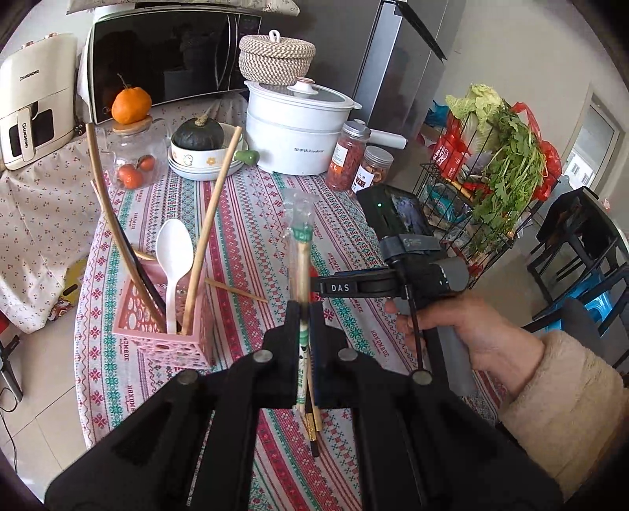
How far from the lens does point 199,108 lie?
55.4 cm

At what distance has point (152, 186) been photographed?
1.313 ft

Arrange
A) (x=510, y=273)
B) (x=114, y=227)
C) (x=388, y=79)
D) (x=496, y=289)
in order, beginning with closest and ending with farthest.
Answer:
(x=114, y=227) → (x=388, y=79) → (x=496, y=289) → (x=510, y=273)

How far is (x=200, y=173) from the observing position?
0.410m

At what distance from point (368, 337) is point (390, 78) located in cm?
68.5

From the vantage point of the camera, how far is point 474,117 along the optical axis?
1.153 ft

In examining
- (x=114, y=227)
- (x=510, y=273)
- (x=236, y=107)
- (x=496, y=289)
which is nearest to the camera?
(x=114, y=227)

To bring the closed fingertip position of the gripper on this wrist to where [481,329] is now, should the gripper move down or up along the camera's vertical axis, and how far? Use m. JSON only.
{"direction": "down", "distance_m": 0.034}

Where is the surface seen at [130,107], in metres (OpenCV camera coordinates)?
(-0.306, -0.247, 0.291)

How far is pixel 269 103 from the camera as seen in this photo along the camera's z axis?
0.388 m

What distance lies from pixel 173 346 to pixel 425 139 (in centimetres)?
285.9

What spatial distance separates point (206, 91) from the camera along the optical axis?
507mm

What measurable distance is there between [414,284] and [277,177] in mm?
398

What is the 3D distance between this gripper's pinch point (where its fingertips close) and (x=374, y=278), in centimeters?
8.3

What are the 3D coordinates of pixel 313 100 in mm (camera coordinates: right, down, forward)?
(17, -262, 377)

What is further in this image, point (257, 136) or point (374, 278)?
point (257, 136)

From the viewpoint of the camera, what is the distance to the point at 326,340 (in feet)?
0.281

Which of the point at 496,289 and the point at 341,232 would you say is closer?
the point at 341,232

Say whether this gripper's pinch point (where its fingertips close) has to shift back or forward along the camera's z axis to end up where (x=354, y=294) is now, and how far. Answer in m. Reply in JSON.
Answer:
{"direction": "forward", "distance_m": 0.071}

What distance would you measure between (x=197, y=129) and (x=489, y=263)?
28.15 inches

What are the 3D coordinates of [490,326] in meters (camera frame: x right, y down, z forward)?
(0.158, 0.067, 0.152)

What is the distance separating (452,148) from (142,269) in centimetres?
60.7

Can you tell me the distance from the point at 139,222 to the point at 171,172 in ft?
0.524

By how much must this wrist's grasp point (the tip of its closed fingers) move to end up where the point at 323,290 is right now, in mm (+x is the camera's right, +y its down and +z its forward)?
(19, 6, 96)

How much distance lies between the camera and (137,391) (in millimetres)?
180

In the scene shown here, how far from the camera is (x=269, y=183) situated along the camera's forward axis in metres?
0.481

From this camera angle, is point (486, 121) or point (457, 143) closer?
point (486, 121)
